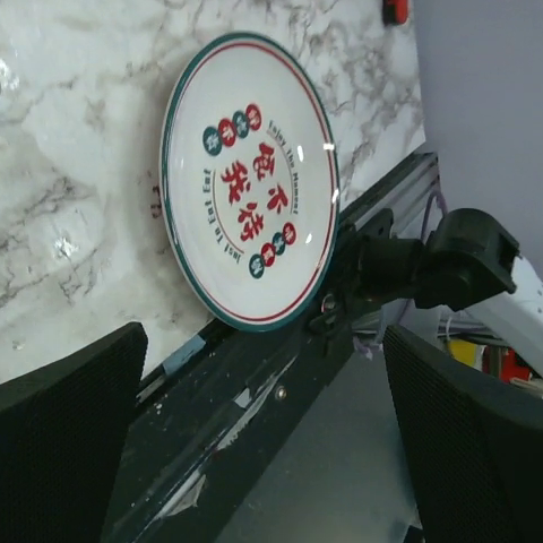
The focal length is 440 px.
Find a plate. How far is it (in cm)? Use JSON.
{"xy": [250, 191], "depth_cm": 31.9}
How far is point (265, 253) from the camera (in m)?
0.339
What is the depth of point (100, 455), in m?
0.113
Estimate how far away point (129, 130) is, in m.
0.239
